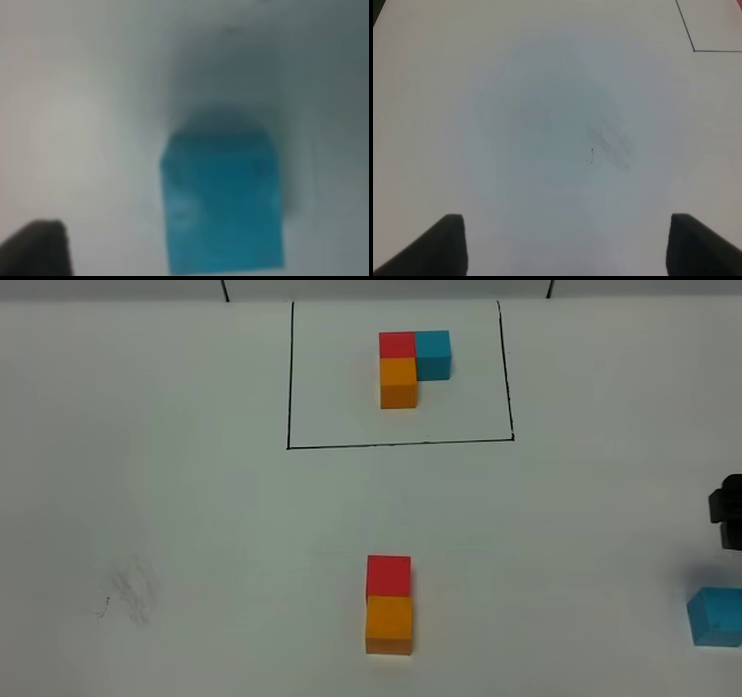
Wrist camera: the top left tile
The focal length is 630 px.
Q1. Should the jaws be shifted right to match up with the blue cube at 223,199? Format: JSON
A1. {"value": false}

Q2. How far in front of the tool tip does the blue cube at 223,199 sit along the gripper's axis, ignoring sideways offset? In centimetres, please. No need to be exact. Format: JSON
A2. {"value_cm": 8}

